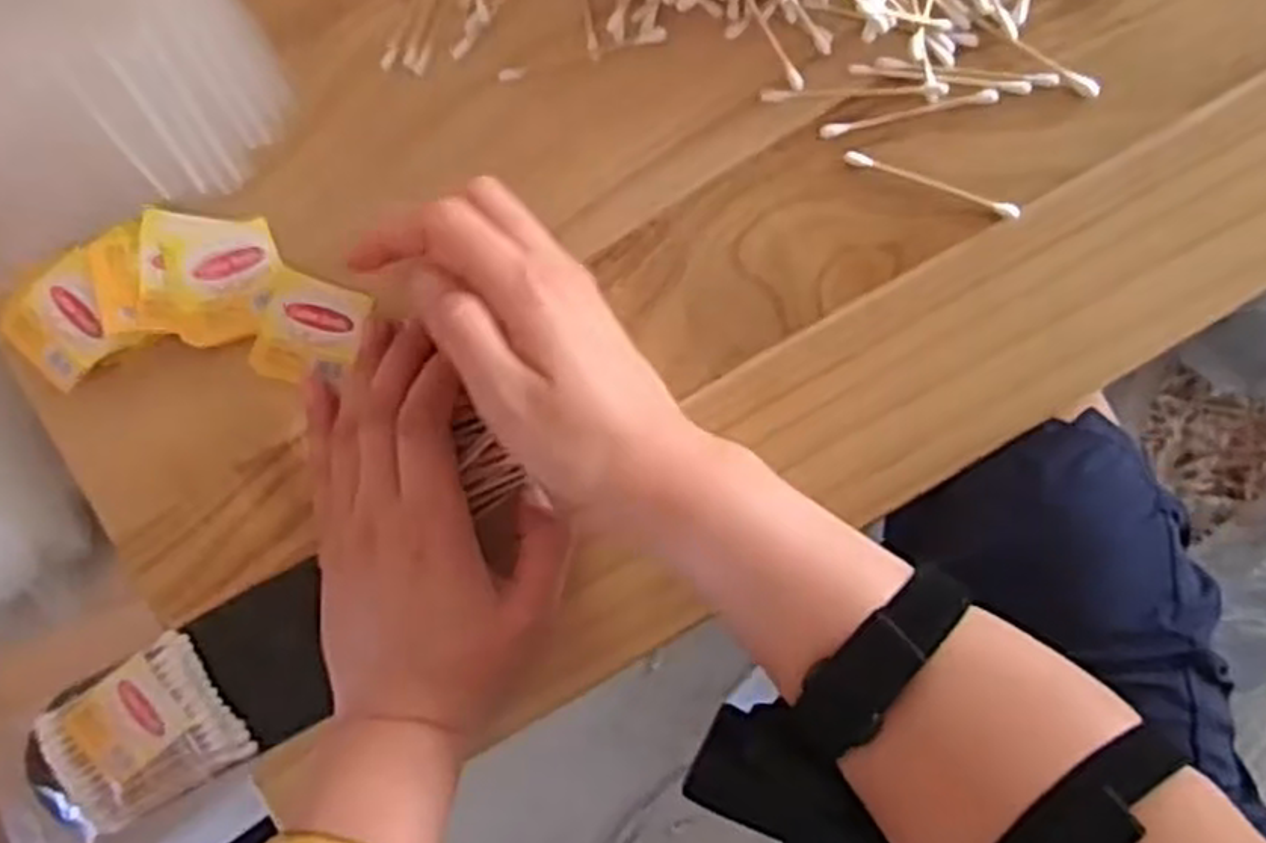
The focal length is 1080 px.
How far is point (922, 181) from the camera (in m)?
0.425
